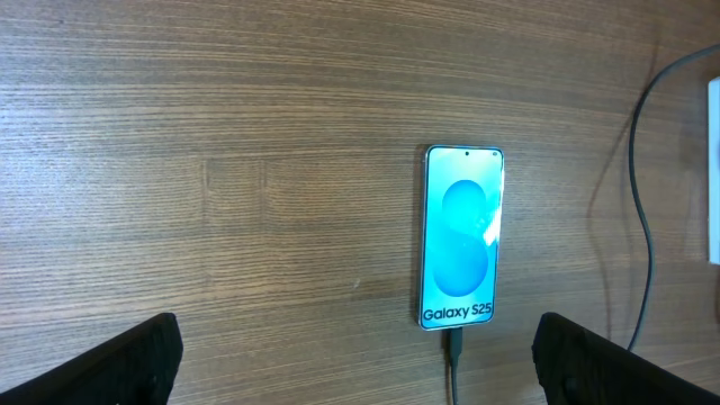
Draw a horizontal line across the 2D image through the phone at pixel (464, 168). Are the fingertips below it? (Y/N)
Y
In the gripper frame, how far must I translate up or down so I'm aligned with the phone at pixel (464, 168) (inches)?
1.1 inches down
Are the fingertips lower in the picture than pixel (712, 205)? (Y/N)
Y
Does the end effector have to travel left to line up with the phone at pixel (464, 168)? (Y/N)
N
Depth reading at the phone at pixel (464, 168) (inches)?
11.3 inches
